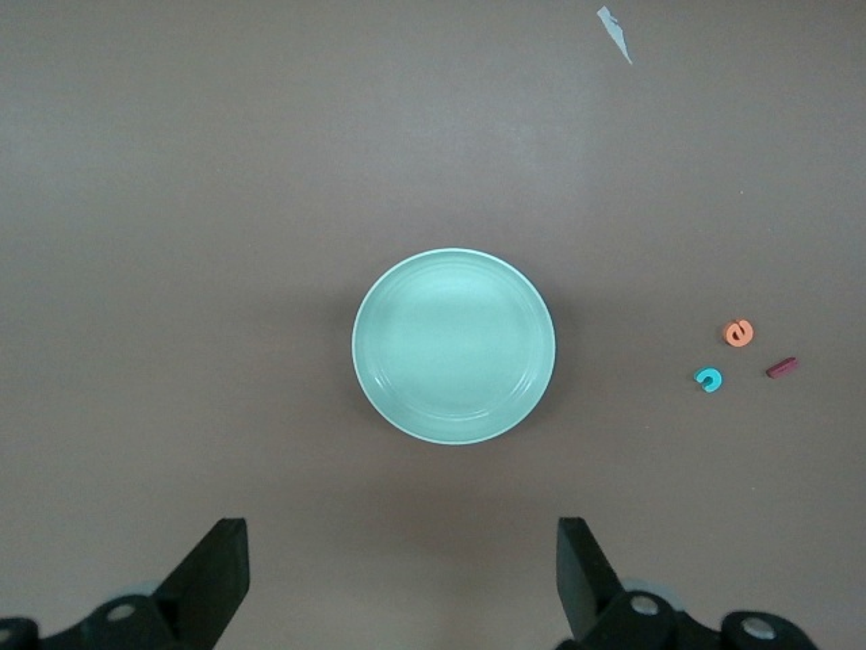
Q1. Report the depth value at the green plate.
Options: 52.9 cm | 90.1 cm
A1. 52.9 cm

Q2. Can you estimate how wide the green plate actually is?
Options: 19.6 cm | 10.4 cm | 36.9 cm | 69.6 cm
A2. 19.6 cm

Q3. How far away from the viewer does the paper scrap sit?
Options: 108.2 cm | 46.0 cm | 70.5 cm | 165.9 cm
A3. 46.0 cm

